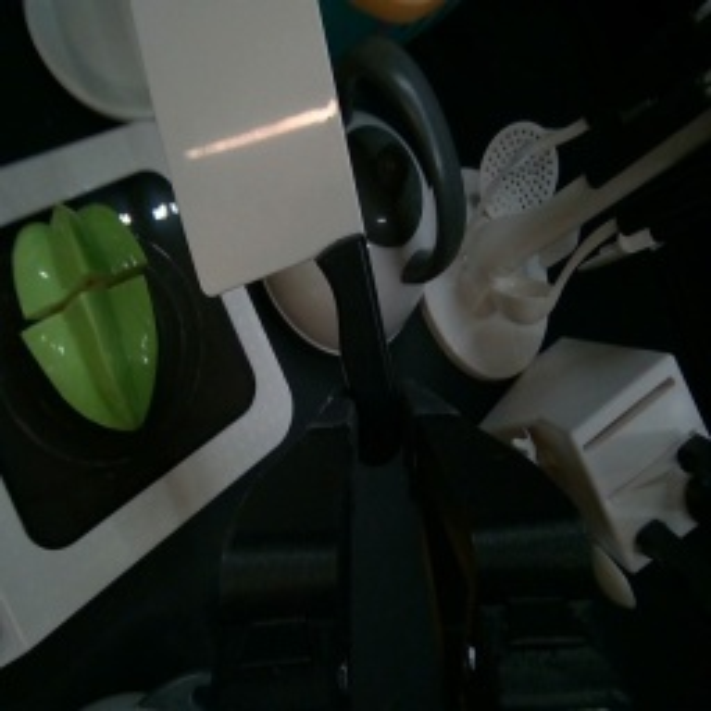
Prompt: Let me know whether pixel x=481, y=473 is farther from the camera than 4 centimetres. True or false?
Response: true

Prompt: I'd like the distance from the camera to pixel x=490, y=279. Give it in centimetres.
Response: Roughly 32.1 centimetres from the viewpoint.

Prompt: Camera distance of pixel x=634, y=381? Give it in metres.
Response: The depth is 0.239 metres.

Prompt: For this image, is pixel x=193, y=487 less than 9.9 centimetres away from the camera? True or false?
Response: false

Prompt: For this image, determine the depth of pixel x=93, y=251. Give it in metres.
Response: Roughly 0.184 metres from the viewpoint.

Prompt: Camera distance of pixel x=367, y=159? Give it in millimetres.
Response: Estimated at 252 millimetres.

